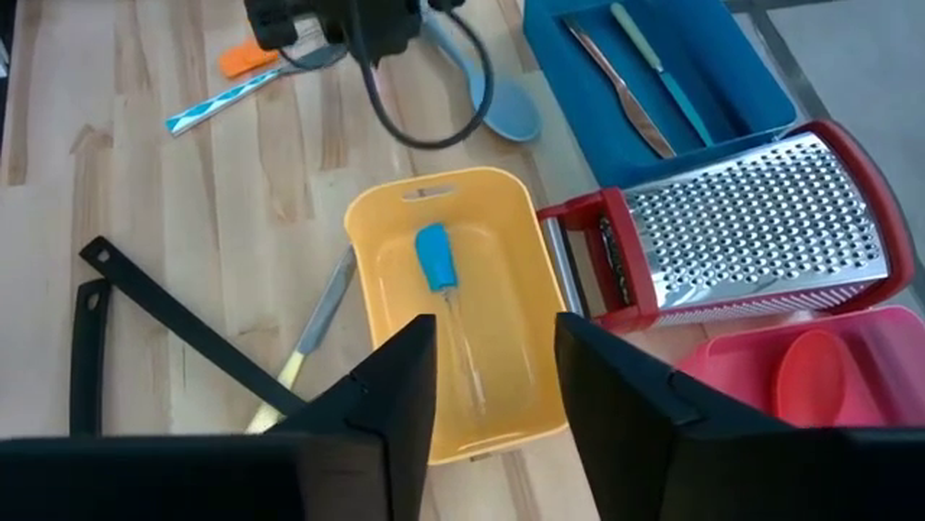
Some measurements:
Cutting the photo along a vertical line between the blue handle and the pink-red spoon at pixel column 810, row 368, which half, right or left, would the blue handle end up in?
left
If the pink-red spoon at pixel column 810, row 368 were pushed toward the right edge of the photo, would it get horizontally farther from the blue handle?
yes
